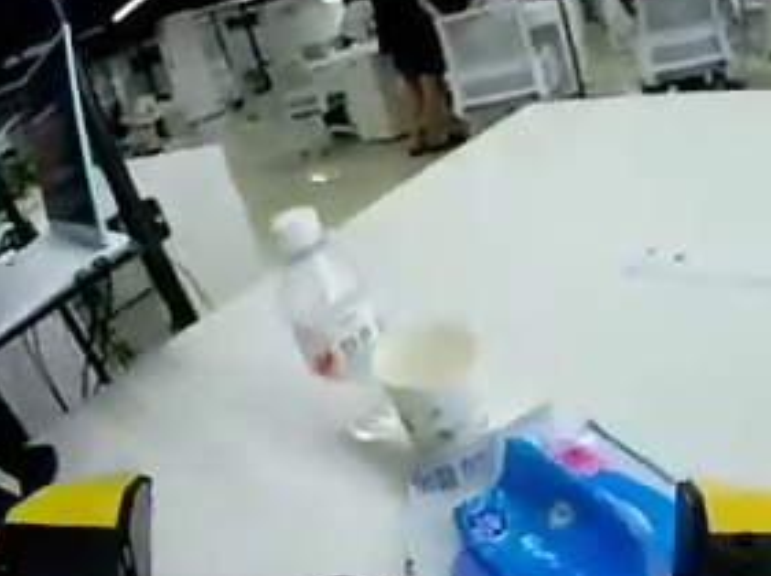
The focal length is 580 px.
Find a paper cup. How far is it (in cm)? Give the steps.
Location: (423, 366)
Opposite edges: (421, 328), (436, 454)
Size in pixels = √((436 − 421)² + (454 − 328)²) = 127 px
True size ≈ 8.4 cm
Depth = focal length × true size / size in pixels = 580 × 8.4 / 127 = 38.4 cm
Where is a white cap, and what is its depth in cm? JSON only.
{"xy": [297, 229], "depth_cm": 37.2}
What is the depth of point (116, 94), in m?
5.06
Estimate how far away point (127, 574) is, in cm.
7.8
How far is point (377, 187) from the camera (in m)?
3.62
